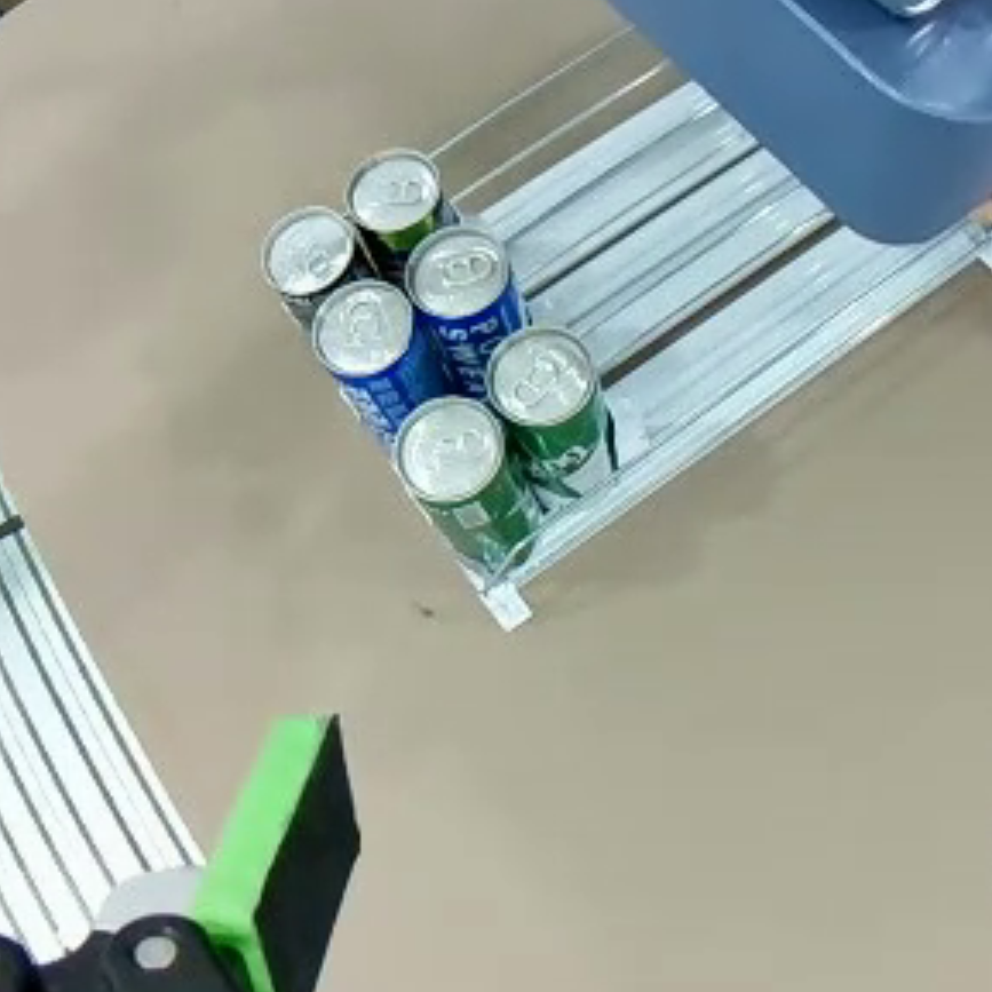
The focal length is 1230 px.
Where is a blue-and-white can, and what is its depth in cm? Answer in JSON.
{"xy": [368, 341], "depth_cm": 58.3}
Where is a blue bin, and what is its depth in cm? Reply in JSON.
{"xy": [894, 118], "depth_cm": 40.4}
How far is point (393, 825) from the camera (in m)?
0.631
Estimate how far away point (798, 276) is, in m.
0.736
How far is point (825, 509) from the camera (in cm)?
68.4
